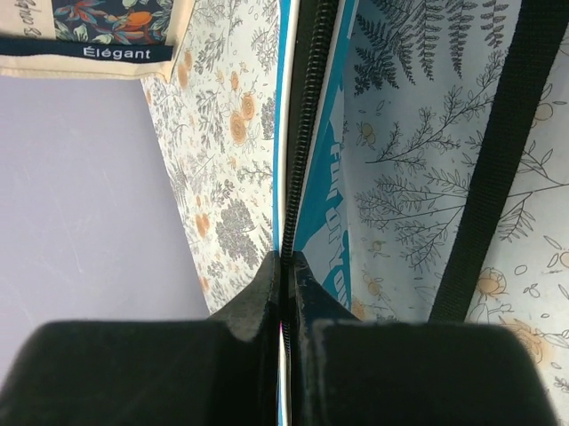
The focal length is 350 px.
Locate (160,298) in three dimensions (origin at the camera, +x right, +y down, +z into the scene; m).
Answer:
(-0.284, 0.182, 0.772)

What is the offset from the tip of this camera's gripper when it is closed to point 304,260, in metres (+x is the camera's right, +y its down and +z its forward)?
(0.008, -0.003, -0.015)

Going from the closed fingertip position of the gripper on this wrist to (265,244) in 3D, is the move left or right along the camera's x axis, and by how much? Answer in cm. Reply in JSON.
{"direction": "left", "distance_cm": 2.8}

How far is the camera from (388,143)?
0.248m

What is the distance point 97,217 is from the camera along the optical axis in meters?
0.723

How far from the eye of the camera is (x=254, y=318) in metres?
0.080

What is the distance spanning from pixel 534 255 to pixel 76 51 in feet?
1.806

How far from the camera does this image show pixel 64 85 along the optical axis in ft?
2.332

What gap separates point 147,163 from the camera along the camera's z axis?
78.1 cm

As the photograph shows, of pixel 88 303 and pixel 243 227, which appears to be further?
pixel 88 303

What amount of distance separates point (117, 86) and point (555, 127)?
820 millimetres

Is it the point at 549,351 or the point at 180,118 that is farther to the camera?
the point at 180,118

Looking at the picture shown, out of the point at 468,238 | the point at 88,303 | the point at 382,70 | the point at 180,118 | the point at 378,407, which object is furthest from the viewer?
the point at 88,303

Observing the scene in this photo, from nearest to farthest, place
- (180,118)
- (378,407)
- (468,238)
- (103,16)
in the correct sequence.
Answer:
(378,407) → (468,238) → (103,16) → (180,118)

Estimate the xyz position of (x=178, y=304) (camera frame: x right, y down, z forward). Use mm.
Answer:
(-250, 201, 791)

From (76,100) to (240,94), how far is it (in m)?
0.510

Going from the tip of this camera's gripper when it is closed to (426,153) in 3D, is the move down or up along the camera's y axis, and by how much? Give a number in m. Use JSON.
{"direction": "up", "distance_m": 0.061}

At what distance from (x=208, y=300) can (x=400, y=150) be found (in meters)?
0.608

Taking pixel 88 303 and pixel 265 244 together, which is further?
pixel 88 303

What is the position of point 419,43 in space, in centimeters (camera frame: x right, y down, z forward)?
(8.0, -10.6, 21.0)

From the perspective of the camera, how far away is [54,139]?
0.695 m

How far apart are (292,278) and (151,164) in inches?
29.77

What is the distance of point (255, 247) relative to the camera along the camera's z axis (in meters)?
0.481

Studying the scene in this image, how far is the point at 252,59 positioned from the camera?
363 millimetres

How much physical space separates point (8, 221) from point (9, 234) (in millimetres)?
25

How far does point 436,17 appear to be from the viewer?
19.8 centimetres

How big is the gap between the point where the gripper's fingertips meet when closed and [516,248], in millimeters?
138
